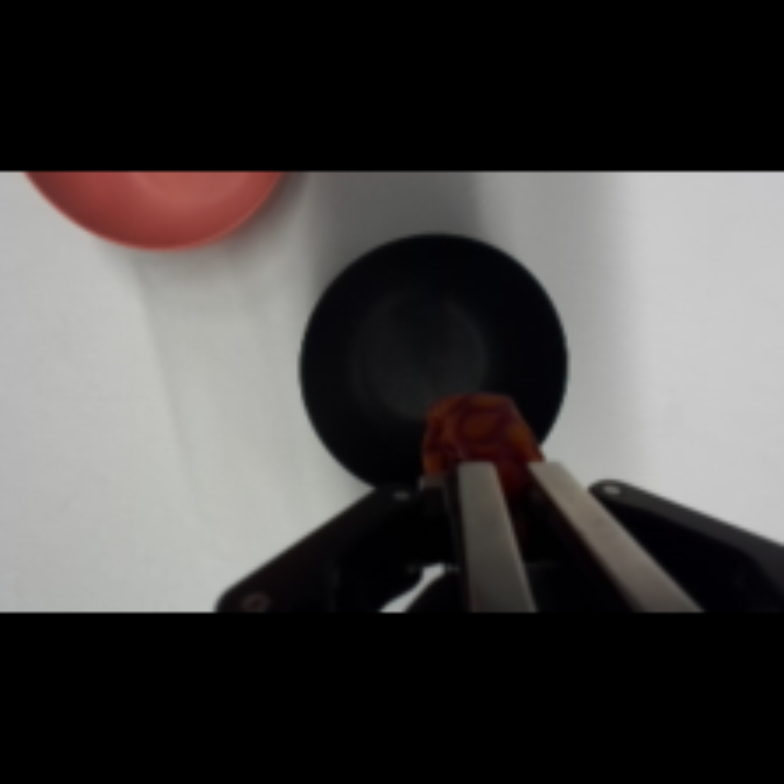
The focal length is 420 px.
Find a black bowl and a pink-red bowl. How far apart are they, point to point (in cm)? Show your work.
Black bowl: at (418, 323), depth ≈ 32.7 cm
Pink-red bowl: at (148, 211), depth ≈ 30.6 cm
Gap in the image plane ≈ 21.1 cm
Depth gap = 32.7 - 30.6 = 2.1 cm
Straight-line distance = sqrt(gap in the image plane^2 + depth gap^2) = sqrt(21.1^2 + 2.1^2) = 21.2 cm
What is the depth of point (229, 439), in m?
0.34
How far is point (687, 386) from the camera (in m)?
0.35
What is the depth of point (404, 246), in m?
0.27
